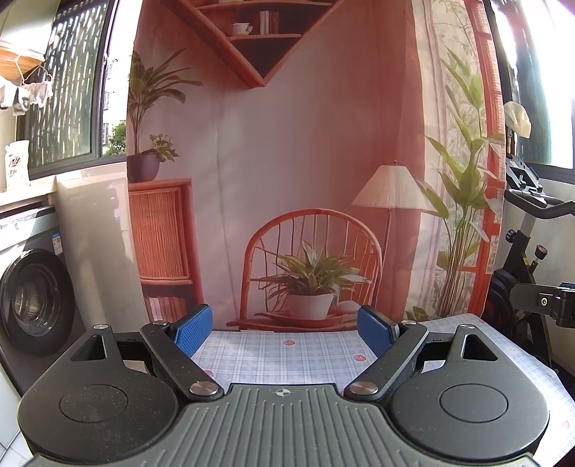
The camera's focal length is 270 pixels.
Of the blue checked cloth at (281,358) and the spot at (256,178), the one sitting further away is the spot at (256,178).
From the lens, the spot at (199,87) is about sixty-three centimetres away.
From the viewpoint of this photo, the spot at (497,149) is seventy-one centimetres away.
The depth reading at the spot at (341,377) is fifty-three centimetres.
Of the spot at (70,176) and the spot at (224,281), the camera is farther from the spot at (70,176).
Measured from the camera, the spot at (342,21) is fifty-nine centimetres away.
